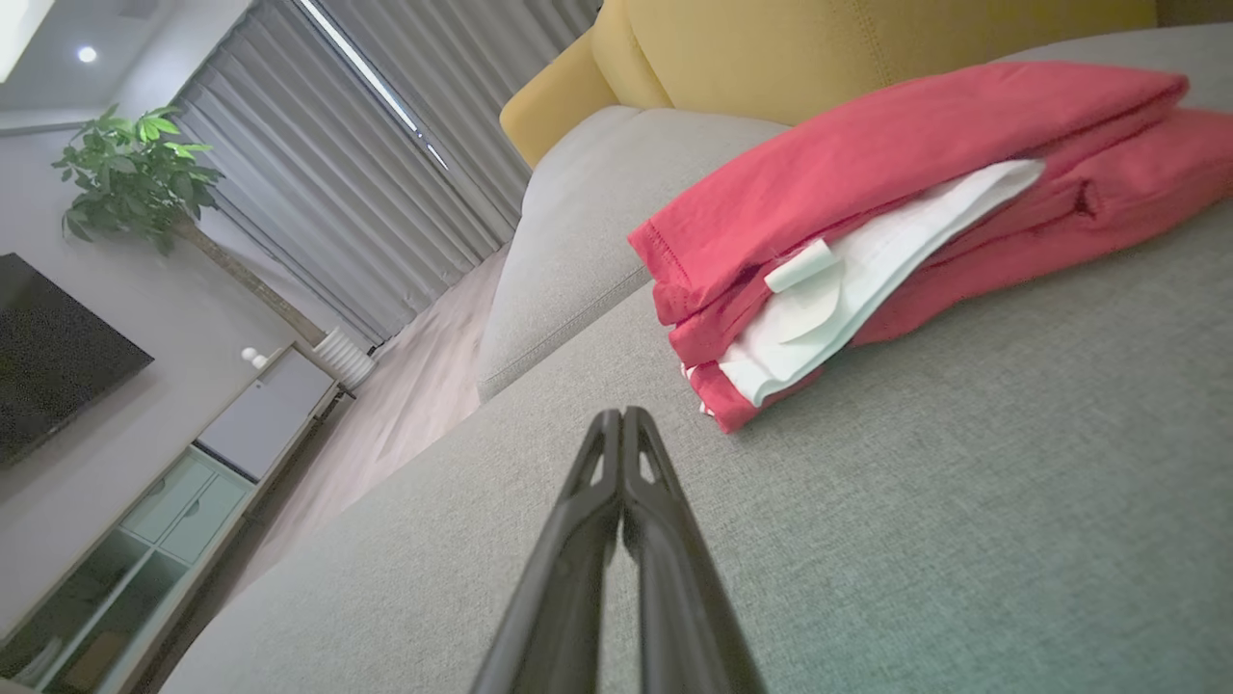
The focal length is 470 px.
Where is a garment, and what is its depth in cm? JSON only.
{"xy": [924, 203], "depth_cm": 17.4}
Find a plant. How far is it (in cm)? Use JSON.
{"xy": [135, 174], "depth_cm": 240.5}
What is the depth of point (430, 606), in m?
0.25
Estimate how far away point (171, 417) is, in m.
2.31
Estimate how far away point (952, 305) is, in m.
0.17
